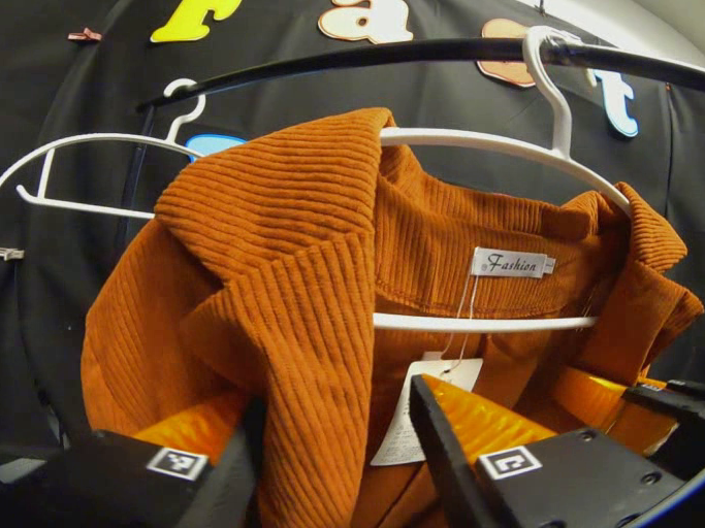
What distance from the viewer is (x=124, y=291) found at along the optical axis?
11.4 cm

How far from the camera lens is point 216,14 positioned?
55.1 centimetres

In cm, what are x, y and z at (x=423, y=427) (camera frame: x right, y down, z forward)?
(2.7, 7.2, 11.1)

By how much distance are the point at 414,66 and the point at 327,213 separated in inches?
27.29

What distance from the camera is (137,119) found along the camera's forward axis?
589 millimetres

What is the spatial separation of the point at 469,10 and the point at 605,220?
0.83 metres

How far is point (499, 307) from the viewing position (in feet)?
0.50

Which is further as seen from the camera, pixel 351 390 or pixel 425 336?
pixel 425 336

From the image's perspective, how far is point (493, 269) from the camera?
14.7cm

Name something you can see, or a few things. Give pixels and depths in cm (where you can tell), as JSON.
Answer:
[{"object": "orange jacket", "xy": [293, 263], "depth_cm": 9.0}, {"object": "spare empty hanger", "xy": [76, 172]}, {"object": "white hanger", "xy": [541, 153]}, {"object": "black rail", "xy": [407, 53], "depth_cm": 16.6}]

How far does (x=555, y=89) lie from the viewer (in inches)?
4.61

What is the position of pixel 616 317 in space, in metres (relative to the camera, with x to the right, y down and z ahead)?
(0.152, 0.041, 0.144)

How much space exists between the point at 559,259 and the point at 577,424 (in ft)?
0.39

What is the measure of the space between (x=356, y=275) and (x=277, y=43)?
2.497ft

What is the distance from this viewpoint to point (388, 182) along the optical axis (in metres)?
0.13

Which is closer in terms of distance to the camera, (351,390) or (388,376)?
(351,390)

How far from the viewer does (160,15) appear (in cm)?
54.3

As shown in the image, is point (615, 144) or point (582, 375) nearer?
point (582, 375)
